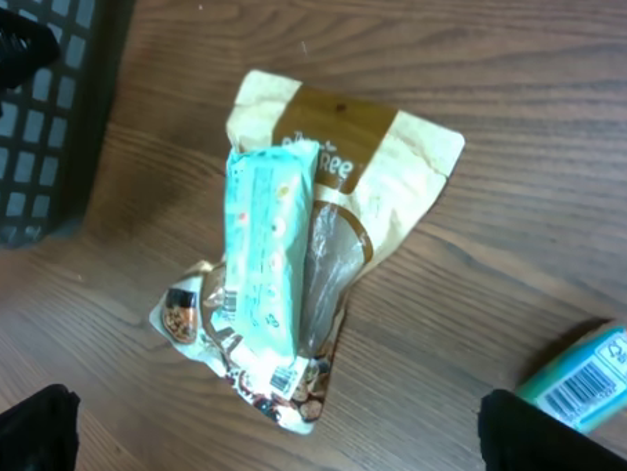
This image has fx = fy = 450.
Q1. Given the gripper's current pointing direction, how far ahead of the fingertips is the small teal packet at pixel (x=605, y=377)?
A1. 2.9 inches.

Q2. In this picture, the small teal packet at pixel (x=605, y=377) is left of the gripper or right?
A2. Right.

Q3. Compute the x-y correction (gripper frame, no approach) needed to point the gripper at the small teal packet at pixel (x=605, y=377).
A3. Right: 5.1 inches / down: 2.1 inches.

